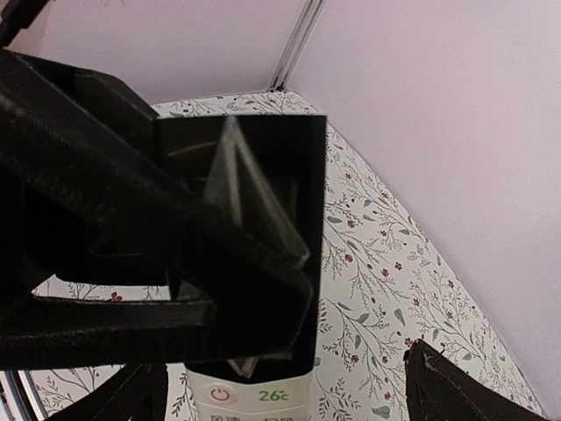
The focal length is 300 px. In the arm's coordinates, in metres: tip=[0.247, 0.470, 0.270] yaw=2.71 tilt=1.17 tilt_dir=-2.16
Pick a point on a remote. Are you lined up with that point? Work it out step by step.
Remote: at (264, 400)
Going straight down, the gripper lands at: (205, 399)
Offset right in the picture ≈ -0.017 m, ignoring height (the point only appears right of the landing spot because of the viewpoint)
Offset up in the picture ≈ -0.016 m
Picture right, in the arm's axes = (cos(yaw), sin(yaw)) = (cos(2.71), sin(2.71)) = (-0.908, 0.418)
Picture up, in the arm's axes = (-sin(yaw), cos(yaw)) = (-0.418, -0.908)
Move = offset right × picture right + offset up × picture up = -0.017 × (-0.908, 0.418) + (-0.016) × (-0.418, -0.908) = (0.022, 0.007) m
Goal = tip + move = (0.247, 0.470) + (0.022, 0.007) = (0.269, 0.477) m
Distance to move = √(0.022² + 0.007²) = 0.023 m
Lined up (within 0.02 m)? 0.023 ≥ 0.02, so no
